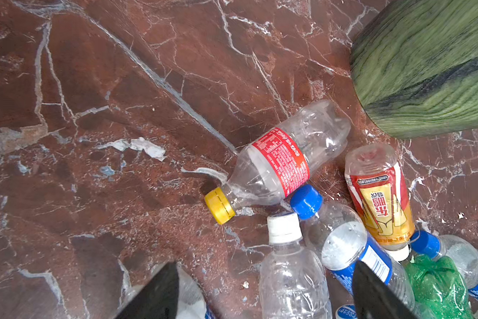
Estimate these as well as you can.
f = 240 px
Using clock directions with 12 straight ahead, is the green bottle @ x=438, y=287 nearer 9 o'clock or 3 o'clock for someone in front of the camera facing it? 9 o'clock
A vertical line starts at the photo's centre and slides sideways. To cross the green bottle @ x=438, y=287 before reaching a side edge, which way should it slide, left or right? Right
